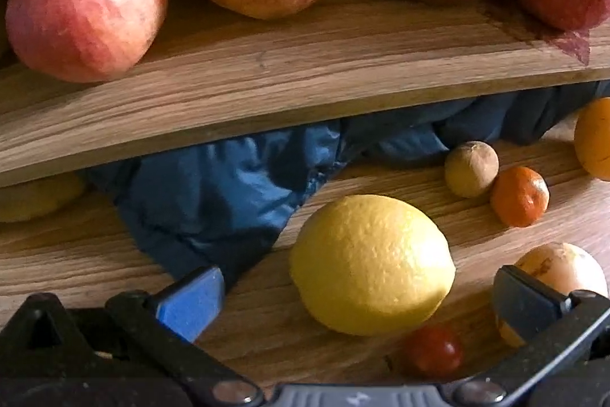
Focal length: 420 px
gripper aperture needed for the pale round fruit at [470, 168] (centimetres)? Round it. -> 3 cm
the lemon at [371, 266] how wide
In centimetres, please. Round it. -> 6 cm
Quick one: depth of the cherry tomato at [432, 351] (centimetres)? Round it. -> 16 cm
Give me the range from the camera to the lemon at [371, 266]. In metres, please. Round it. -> 0.14 m
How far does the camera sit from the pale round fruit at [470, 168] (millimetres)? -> 195 mm
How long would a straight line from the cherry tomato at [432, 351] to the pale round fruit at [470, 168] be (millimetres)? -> 86 mm
